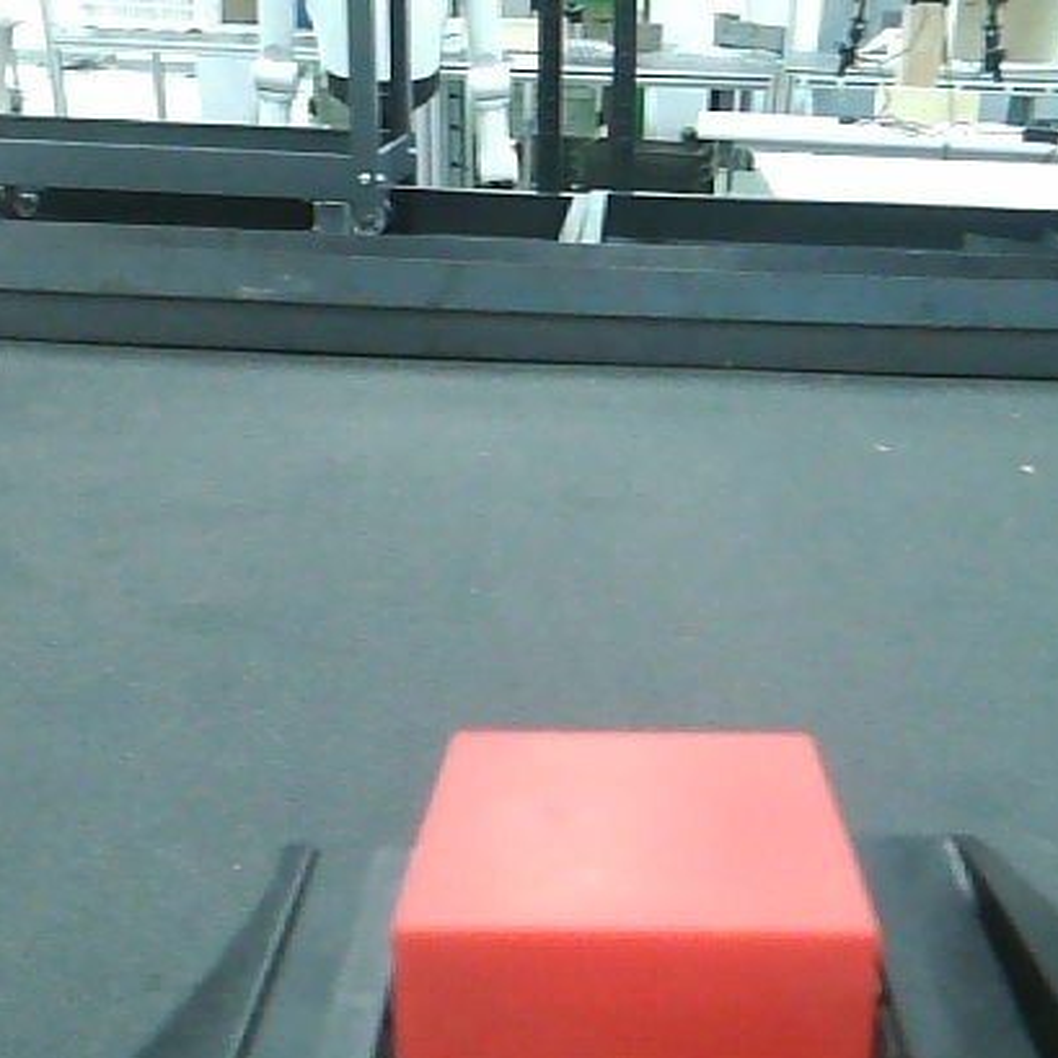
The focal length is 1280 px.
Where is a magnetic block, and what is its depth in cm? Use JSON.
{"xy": [635, 932], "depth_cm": 8.5}
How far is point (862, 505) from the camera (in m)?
0.785
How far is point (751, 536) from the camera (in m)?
0.740
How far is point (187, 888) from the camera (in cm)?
45.0
